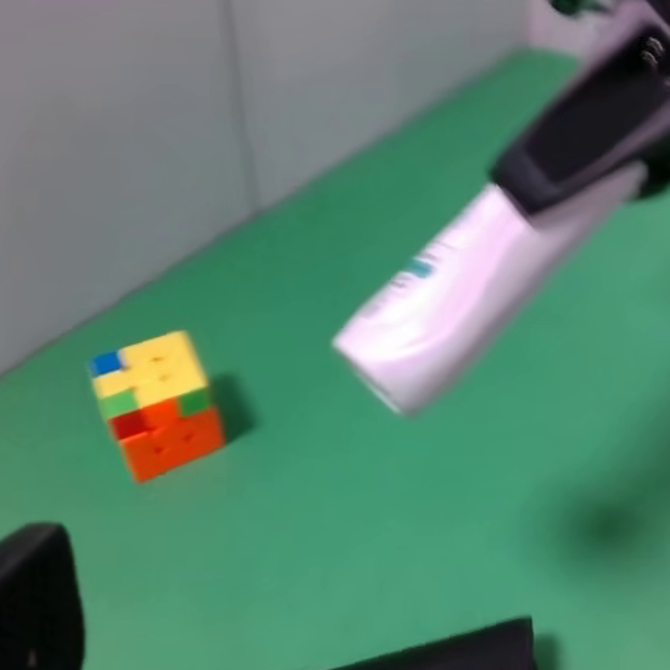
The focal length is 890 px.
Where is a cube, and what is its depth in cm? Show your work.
Pixel: (156, 405)
Edge pixels: (135, 345), (179, 466)
Apparent span = sqrt((179 - 135)^2 + (466 - 345)^2) = 129 px
Physical span ≈ 6.9 cm
Depth = focal length * physical span / apparent span = 890 * 6.9 / 129 = 47.6 cm
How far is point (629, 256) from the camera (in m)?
0.619
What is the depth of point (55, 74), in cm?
50.3
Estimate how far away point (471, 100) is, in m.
0.797
